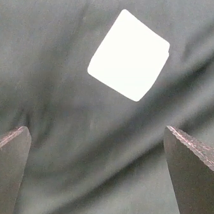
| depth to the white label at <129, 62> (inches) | 7.9 |
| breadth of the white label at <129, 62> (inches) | 2.2 |
